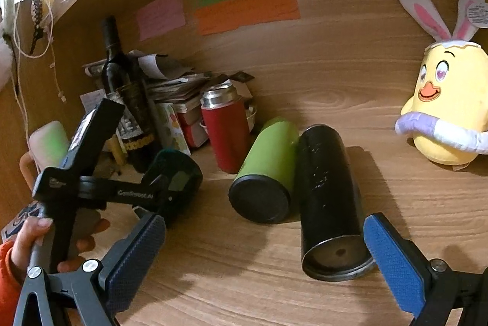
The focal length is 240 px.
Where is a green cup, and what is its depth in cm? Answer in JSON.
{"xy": [261, 189], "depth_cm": 22.7}
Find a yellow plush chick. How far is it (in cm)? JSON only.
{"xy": [449, 114], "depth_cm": 21.1}
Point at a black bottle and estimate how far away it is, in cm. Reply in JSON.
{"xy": [122, 74], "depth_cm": 32.6}
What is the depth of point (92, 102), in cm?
40.9
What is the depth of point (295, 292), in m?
0.171
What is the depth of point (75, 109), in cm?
39.5
